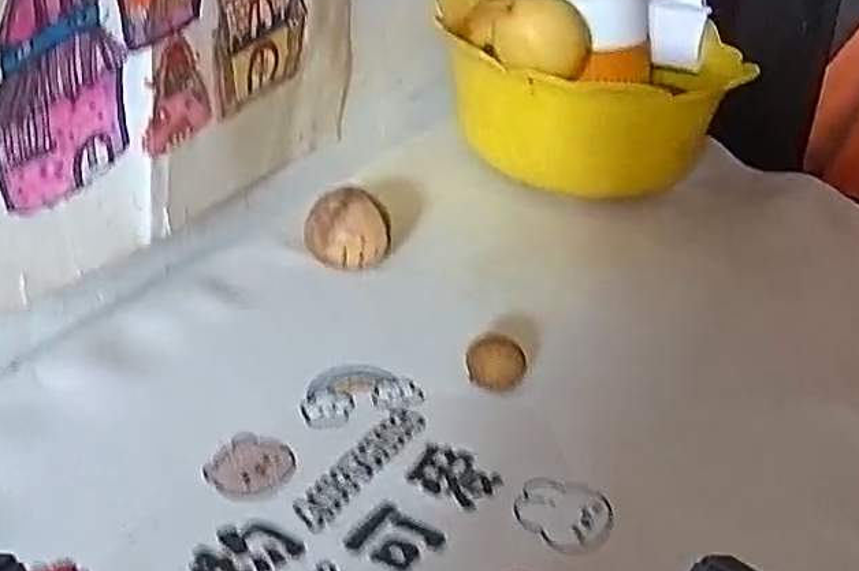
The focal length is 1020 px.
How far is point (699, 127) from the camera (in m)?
0.615
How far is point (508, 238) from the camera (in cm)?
60.4
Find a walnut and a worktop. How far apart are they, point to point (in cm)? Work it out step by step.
Walnut: at (349, 227), depth ~ 54.9 cm
Worktop: at (828, 329), depth ~ 54.6 cm
Offset in the image plane ~ 28.3 cm
Depth offset = 54.9 - 54.6 = 0.3 cm
Distance = sqrt(offset in the image plane**2 + depth offset**2) = sqrt(28.3**2 + 0.3**2) = 28.3 cm
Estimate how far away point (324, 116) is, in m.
0.623
